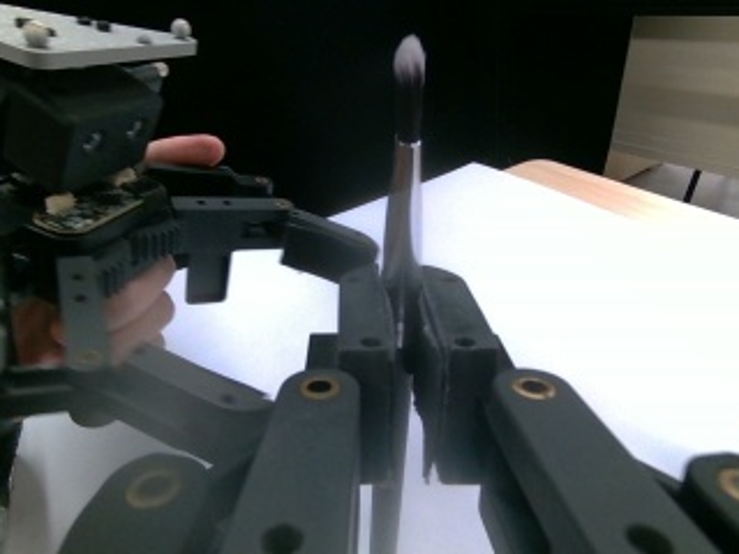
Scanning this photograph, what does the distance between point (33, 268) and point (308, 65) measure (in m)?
0.831

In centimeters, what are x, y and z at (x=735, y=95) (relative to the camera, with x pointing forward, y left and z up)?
(129.2, -92.9, 46.1)

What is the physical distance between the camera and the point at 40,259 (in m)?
0.150

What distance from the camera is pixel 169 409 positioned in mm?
114

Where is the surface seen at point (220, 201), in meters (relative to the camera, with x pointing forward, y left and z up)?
(0.199, 0.060, 0.030)

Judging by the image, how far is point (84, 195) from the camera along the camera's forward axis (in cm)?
16.7

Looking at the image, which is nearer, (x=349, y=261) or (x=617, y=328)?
(x=349, y=261)

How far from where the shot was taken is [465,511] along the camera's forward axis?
9.49 inches

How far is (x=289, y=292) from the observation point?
421 millimetres

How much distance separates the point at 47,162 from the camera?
0.145 m

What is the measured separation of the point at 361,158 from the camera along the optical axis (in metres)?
1.039

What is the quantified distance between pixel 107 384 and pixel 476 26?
3.747 feet

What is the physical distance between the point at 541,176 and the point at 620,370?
13.63 inches

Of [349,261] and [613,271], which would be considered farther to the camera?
[613,271]

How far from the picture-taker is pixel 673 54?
1.376 metres

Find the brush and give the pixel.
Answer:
[402, 218]

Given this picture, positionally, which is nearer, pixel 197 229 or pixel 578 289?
pixel 197 229

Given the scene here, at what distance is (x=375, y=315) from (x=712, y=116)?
1631 mm
